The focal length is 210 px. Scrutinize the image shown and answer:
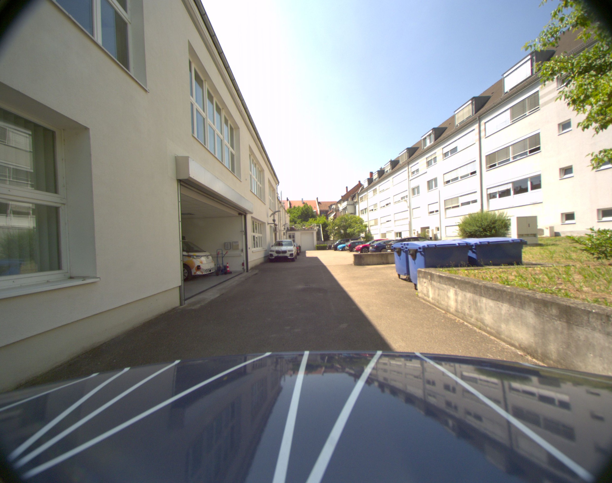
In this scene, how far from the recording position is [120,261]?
12.3 ft

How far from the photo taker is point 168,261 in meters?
5.05

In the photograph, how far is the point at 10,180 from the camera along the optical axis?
2861 mm

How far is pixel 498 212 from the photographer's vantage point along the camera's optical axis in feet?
62.2

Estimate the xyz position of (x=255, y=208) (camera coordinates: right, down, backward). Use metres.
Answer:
(-3.34, -2.28, -13.79)

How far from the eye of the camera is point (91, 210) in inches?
129

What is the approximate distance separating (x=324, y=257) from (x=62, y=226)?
63.7ft

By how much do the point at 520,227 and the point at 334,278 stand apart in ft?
35.9

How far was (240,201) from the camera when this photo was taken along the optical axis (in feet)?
31.5

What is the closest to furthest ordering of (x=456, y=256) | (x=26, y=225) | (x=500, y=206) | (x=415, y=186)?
(x=26, y=225), (x=456, y=256), (x=500, y=206), (x=415, y=186)

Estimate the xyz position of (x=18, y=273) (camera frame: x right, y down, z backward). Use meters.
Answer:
(-3.91, 0.40, -2.91)

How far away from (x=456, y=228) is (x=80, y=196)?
28.7 meters

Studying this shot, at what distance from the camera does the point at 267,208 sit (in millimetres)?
18162

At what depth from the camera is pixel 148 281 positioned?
437 cm

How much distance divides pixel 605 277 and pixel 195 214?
39.4ft

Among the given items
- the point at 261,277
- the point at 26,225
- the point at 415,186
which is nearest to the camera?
the point at 26,225

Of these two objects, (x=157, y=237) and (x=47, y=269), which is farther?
(x=157, y=237)

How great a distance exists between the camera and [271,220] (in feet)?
65.4

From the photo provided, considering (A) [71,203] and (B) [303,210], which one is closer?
(A) [71,203]

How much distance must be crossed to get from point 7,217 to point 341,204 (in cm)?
6715

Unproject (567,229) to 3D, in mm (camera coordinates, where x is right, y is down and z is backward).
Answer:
(17494, -980, -14433)

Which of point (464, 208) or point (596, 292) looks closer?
point (596, 292)

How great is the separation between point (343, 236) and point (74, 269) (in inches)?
1917
